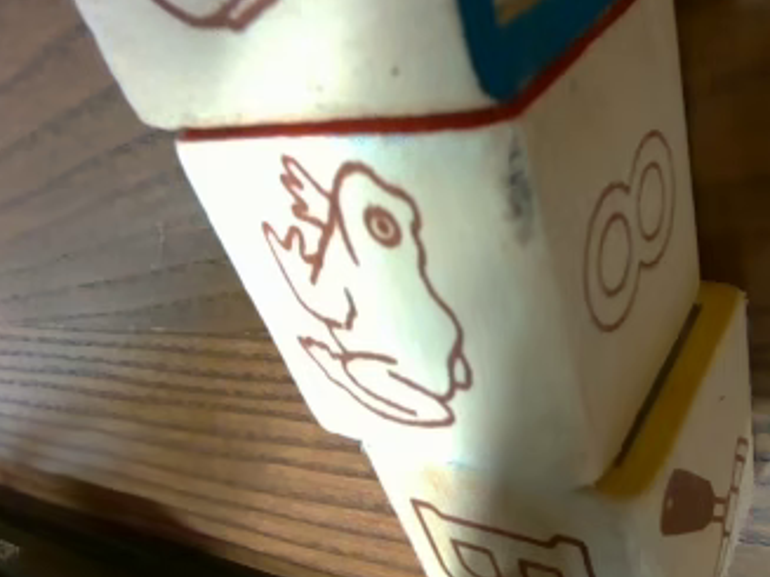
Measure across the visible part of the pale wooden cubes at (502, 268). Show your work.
Actual size ≈ 3.8 cm
Opposite edges: (279, 345), (691, 205)
Size in the image = √((691 - 279)² + (345 - 205)²) = 435 px
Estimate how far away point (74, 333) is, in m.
0.166
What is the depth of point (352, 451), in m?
0.139
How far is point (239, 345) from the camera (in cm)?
13.5
